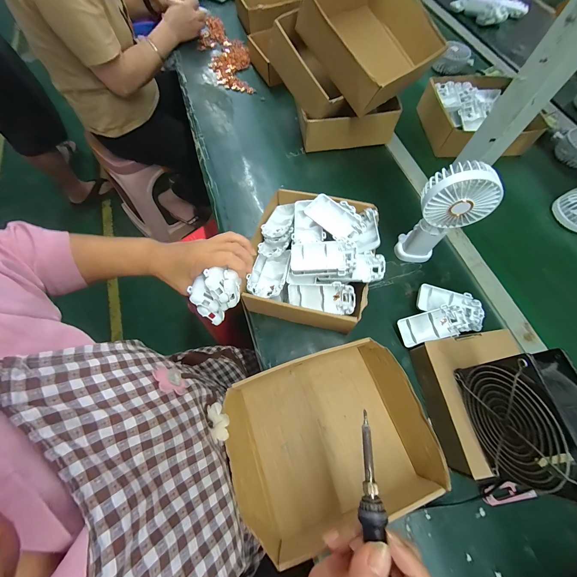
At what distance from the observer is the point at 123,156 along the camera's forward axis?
2.940 feet

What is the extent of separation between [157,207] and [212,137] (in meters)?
0.637

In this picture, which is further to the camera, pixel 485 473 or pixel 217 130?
pixel 217 130

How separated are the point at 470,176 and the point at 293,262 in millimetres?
241

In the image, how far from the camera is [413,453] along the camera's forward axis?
324 mm

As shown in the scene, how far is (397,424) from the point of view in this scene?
0.347 metres

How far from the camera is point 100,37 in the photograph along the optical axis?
58.5 cm

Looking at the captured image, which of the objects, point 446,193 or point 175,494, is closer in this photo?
point 175,494

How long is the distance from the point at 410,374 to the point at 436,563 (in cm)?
21.5

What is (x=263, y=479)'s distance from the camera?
33.4 cm

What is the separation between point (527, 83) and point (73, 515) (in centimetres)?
58.1

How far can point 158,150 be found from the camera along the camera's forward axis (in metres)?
0.906

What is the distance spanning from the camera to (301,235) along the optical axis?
415 mm

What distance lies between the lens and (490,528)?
0.322m

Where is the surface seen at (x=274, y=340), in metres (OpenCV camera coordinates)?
(-0.022, 0.083, 0.419)

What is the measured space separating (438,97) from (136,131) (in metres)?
0.875

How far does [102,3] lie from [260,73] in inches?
14.72

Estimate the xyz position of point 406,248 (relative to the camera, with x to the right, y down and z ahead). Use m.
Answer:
(0.205, -0.070, 0.451)

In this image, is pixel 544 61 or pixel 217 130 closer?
pixel 544 61

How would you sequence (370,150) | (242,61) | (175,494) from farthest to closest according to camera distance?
1. (242,61)
2. (370,150)
3. (175,494)

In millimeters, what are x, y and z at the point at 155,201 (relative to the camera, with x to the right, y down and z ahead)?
(-555, -364, 1083)

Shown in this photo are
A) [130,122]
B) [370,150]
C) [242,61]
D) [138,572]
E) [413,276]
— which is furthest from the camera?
[130,122]

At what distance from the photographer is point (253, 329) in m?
0.422
